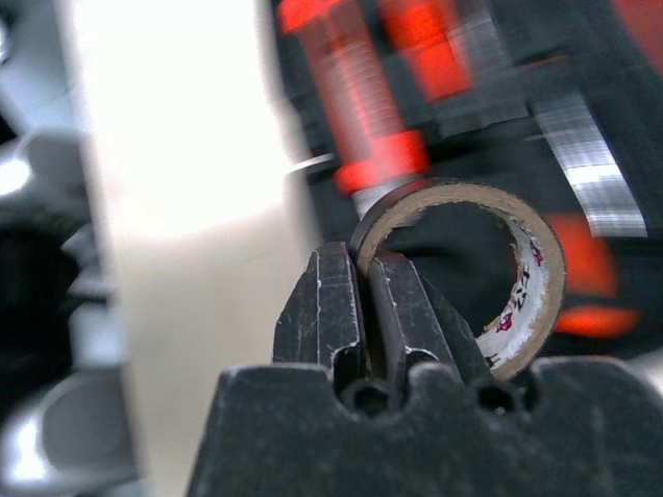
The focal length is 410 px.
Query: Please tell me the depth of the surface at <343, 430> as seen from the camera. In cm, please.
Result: 5.2 cm.
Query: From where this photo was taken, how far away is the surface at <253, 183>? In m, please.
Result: 0.218 m.
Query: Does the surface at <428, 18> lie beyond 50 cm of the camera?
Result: No.
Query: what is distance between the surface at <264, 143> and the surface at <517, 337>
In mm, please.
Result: 168 mm.
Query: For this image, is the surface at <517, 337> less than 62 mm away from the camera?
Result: No.
